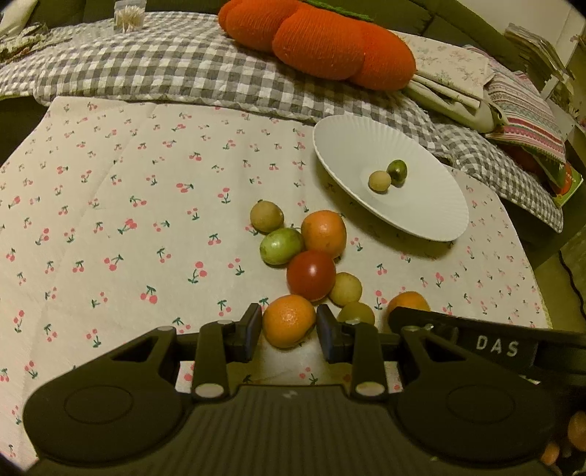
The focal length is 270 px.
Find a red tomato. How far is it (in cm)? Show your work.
Position in the image: (311, 275)
Edges: (286, 270), (335, 280)
Size in the image = sqrt((335 - 286)^2 + (280 - 270)^2) = 50 px
Physical size: about 3.6 cm
Distance from the camera = focal length * physical size / size in the image = 270 * 3.6 / 50 = 19.4 cm
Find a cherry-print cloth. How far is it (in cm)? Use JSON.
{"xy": [110, 227], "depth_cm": 19.4}
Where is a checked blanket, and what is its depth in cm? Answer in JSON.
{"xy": [165, 70], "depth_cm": 29.1}
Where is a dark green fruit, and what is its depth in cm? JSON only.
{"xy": [396, 172], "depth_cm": 31.3}
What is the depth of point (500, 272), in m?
0.302
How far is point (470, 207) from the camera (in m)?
0.367
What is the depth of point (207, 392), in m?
0.060
